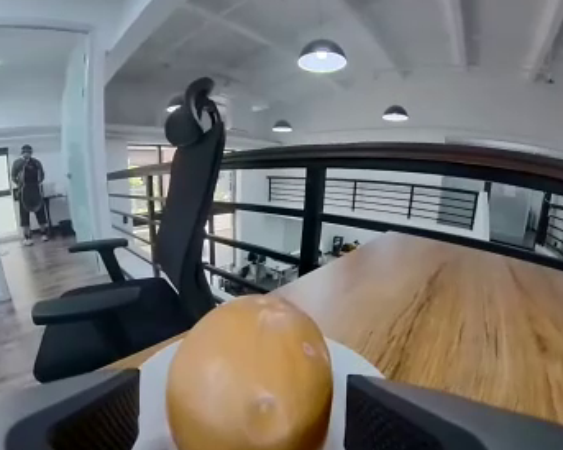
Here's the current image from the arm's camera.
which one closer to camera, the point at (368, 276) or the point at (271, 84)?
The point at (368, 276) is closest.
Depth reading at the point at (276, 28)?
Somewhere near 3.55 meters.
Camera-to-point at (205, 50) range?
Estimated at 3.98 meters.
